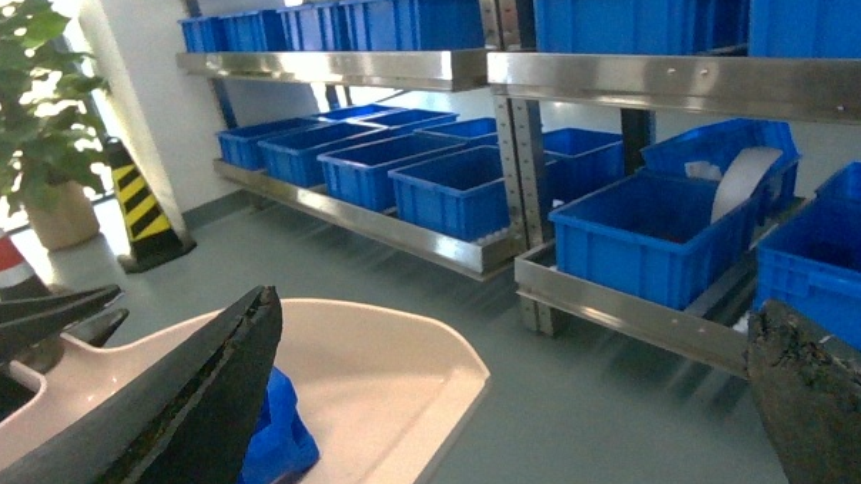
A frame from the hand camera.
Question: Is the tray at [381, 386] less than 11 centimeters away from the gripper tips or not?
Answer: No.

